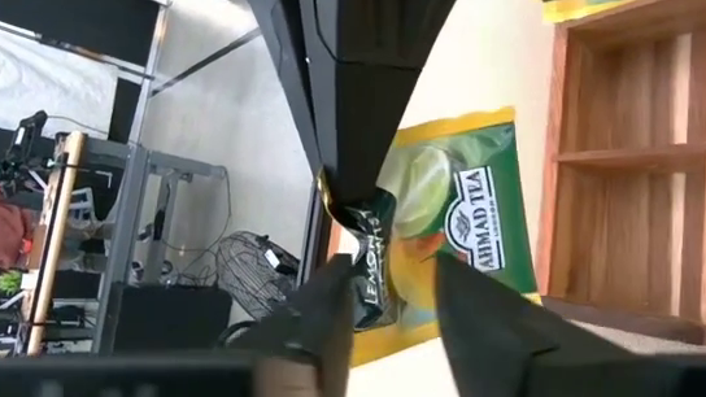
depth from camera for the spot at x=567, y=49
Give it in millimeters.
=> 235 millimeters
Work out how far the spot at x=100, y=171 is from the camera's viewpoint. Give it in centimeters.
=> 232.3 centimeters
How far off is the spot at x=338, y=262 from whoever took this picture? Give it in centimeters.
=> 9.9 centimeters
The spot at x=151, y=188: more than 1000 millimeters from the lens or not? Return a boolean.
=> True
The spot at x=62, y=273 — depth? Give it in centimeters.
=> 227.3 centimeters
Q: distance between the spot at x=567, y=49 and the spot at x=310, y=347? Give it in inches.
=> 9.5 inches
